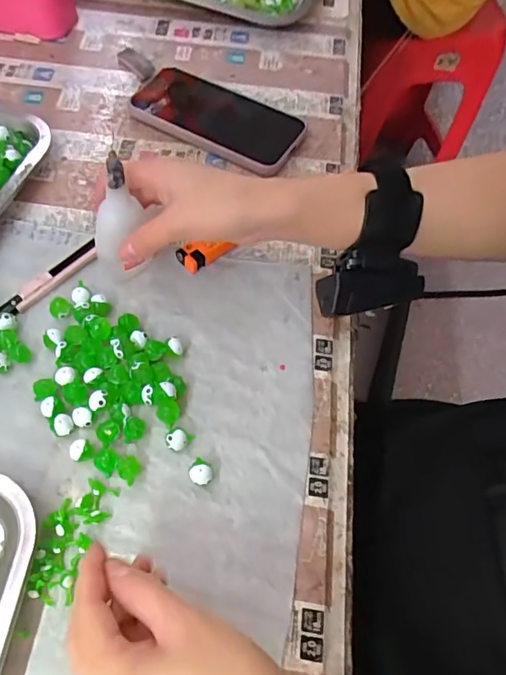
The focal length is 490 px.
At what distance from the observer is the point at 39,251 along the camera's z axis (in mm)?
407

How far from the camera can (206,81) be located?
0.538 meters

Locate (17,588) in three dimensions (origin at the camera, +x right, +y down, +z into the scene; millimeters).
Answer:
(-133, 143, 246)

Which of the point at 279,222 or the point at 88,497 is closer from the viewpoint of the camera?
the point at 88,497

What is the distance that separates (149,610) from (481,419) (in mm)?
324

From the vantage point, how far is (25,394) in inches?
13.04

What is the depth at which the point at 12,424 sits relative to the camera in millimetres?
317

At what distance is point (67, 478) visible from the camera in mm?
299

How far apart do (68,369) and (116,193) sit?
12.4cm

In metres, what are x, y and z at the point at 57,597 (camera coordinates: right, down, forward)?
(-0.115, 0.154, 0.258)

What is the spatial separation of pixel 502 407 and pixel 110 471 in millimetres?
322

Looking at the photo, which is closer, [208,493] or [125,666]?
[125,666]

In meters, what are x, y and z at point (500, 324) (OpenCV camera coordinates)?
(0.633, -0.011, 1.441)

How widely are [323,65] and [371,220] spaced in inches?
12.26

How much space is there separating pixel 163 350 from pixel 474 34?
122.1 centimetres

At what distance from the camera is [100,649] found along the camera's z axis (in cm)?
17.7

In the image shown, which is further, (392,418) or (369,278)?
(392,418)

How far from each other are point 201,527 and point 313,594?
0.077m

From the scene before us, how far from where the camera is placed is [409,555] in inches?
14.27

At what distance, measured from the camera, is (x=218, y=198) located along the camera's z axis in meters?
0.337

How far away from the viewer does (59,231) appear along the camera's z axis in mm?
419

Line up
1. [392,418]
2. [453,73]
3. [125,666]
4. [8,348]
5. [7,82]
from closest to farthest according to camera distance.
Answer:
[125,666], [8,348], [392,418], [7,82], [453,73]

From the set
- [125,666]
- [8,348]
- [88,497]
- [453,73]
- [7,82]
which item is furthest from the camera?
[453,73]
